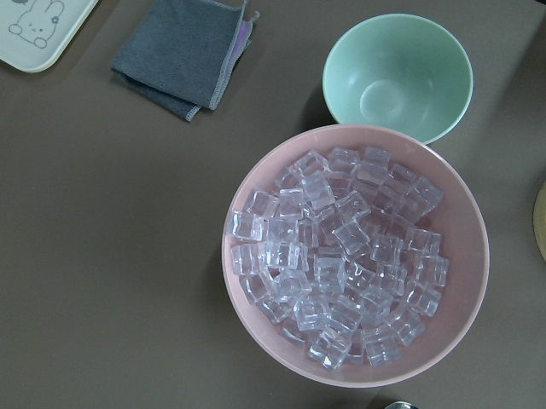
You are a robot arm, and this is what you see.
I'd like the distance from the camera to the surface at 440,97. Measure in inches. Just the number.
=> 15.0
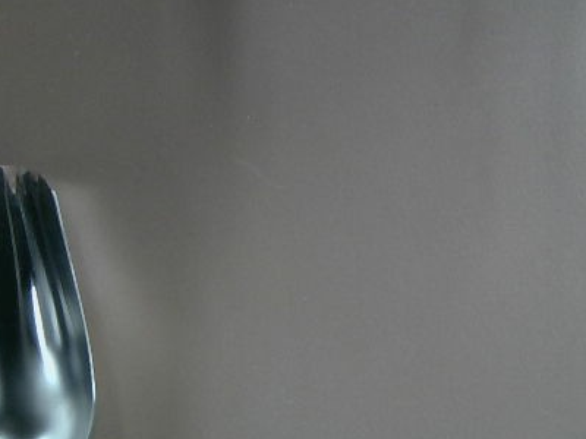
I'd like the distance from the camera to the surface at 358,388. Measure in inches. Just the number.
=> 12.0
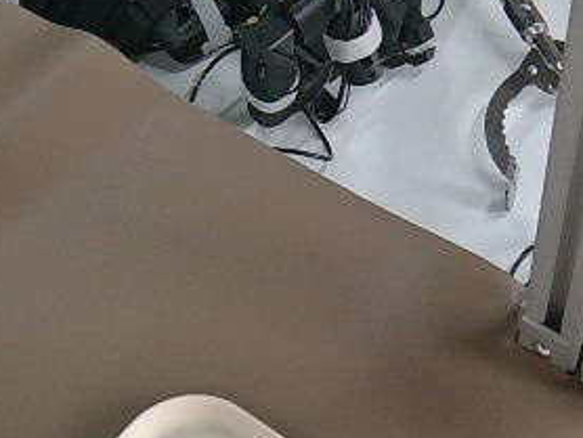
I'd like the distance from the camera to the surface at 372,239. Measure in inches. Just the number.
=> 19.6
